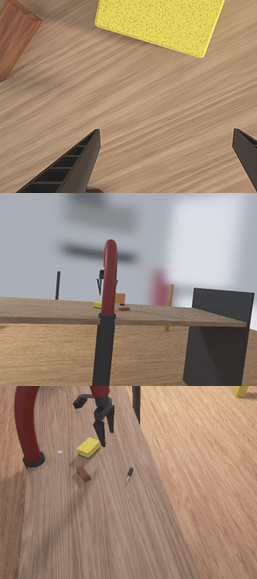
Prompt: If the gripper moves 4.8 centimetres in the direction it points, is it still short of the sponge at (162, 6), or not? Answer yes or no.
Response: No.

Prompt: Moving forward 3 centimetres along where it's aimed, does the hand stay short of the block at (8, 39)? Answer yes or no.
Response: Yes.

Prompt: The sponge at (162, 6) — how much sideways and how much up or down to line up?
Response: 0.2 centimetres to the left, 9.2 centimetres up.

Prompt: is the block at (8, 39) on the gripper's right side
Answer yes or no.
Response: No.

